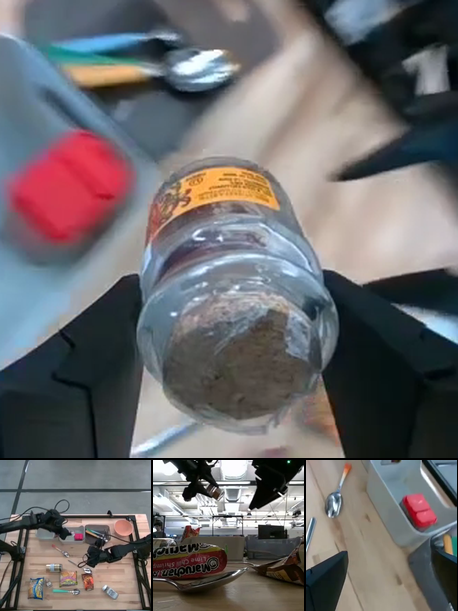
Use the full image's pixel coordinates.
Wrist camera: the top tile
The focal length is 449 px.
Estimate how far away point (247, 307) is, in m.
0.07
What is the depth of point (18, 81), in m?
0.29
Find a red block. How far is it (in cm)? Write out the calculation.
Pixel: (68, 188)
Endpoints: (24, 227), (116, 152)
Span in the image = √((116 - 24)² + (227 - 152)²) = 119 px
Real span ≈ 7.0 cm
Distance = focal length × real span / span in the image = 449 × 7.0 / 119 = 26.4 cm
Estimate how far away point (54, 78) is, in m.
0.27
